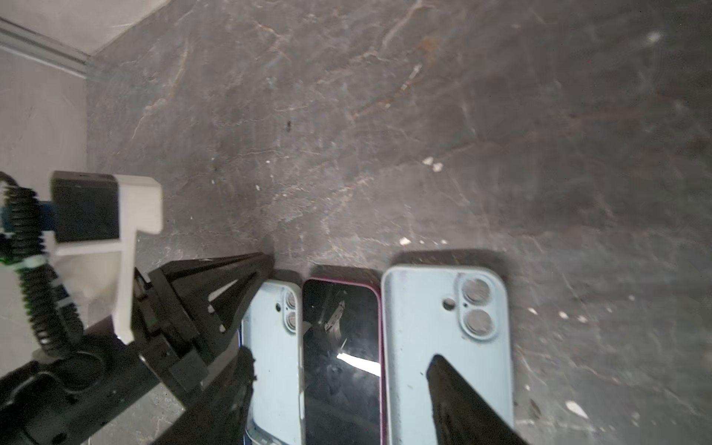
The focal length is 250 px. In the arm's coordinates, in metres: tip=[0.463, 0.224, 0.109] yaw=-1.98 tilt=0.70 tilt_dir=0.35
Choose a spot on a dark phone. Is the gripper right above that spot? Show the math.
Dark phone: pixel (339, 305)
Spot straight below the gripper: (404, 301)
Offset right in the image ≈ -0.049 m
Offset up in the image ≈ -0.007 m
Image right, in the arm's axes = (cos(yaw), sin(yaw)) = (cos(-1.98), sin(-1.98)) = (-0.398, -0.917)
Image up, in the arm's axes = (-sin(yaw), cos(yaw)) = (0.917, -0.398)
Move = offset right × image right + offset up × image up = -0.049 × (-0.398, -0.917) + (-0.007) × (0.917, -0.398) = (0.013, 0.048) m
Target = tip + move = (0.463, 0.224) + (0.013, 0.048) = (0.476, 0.272) m
Distance to move = √(0.013² + 0.048²) = 0.050 m
Lined up (within 0.02 m)? 0.050 ≥ 0.02, so no
